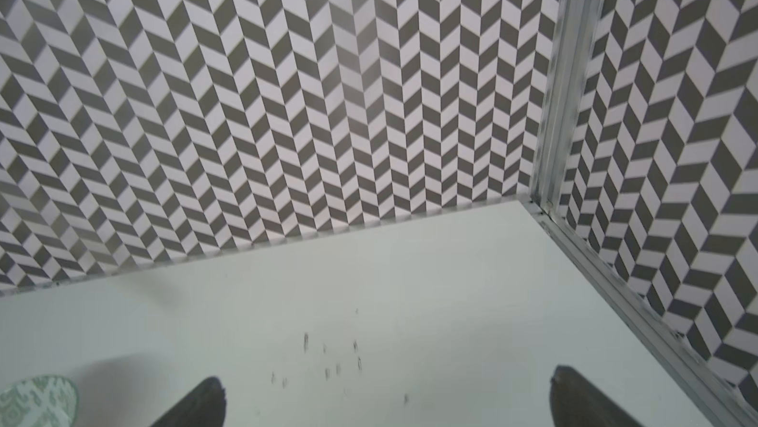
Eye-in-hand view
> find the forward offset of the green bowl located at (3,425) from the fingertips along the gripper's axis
About 9.0 centimeters, forward only.
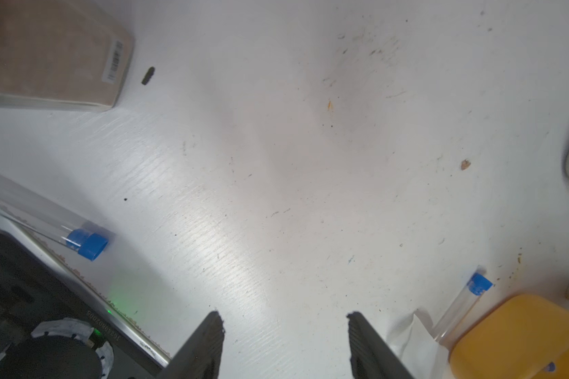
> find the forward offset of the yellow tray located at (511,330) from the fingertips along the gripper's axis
About 10.2 centimeters, forward only.
